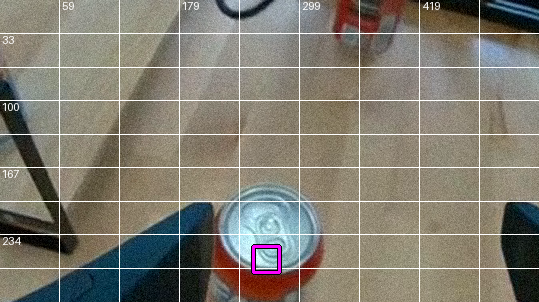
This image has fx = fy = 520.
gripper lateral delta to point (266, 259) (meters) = 0.031 left
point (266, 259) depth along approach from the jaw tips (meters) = 0.132
